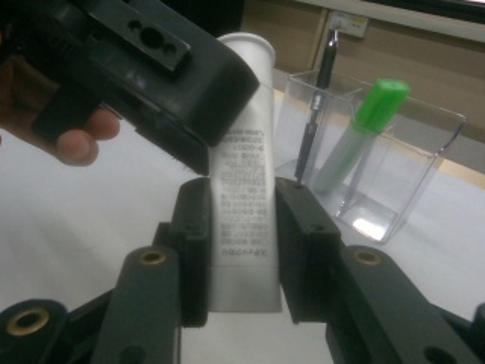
Input: how long is the highlighter at <387, 94> actually, not in the image
1. 21.8 centimeters
2. 10.8 centimeters
Output: 2. 10.8 centimeters
Input: I'm wondering whether the highlighter at <387, 94> is less wide than 5 centimeters.
1. No
2. Yes
Output: 2. Yes
Input: Which has the lower depth value, the pen at <317, 106> or the highlighter at <387, 94>?
1. the pen
2. the highlighter
Output: 2. the highlighter
